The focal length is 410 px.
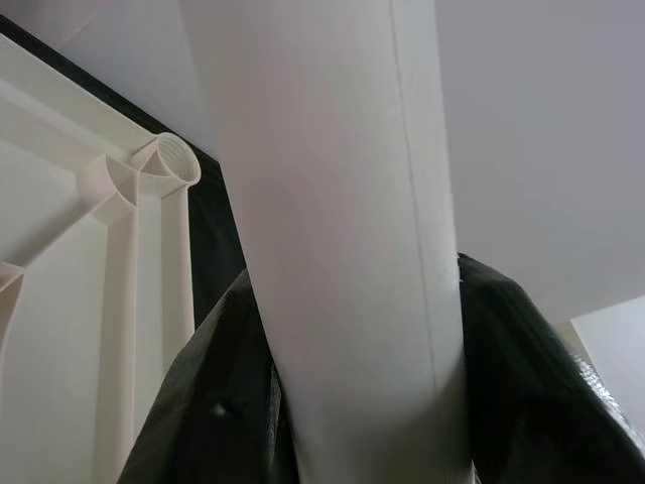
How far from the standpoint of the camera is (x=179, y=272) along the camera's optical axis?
0.337 meters

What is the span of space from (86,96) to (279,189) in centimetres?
34.9

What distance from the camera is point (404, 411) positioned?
61 mm

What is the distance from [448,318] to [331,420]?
0.078ft

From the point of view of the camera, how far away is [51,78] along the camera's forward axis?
30.8 centimetres

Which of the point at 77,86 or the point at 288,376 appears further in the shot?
the point at 77,86

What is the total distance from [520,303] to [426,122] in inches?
1.24

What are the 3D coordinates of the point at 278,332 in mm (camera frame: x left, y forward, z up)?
(7, 62, -14)

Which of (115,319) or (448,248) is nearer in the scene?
(448,248)

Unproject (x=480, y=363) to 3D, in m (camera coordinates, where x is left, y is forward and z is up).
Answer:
(-0.023, 0.062, -0.019)

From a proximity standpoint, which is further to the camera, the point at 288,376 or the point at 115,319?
the point at 115,319

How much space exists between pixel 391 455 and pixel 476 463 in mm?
14

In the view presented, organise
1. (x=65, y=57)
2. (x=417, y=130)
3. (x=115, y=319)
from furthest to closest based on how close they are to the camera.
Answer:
(x=65, y=57) → (x=115, y=319) → (x=417, y=130)

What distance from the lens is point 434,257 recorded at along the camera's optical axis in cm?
6.0

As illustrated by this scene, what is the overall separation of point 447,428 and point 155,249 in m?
0.314

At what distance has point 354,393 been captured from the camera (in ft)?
0.196

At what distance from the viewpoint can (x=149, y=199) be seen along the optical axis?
35.2 cm

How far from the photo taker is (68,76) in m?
0.358

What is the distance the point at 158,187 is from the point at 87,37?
144 mm

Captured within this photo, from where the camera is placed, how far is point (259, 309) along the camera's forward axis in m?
0.065

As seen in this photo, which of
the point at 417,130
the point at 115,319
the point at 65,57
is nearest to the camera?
the point at 417,130

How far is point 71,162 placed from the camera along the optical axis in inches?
11.83

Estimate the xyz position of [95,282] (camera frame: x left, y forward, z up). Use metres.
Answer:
(0.160, 0.281, -0.030)
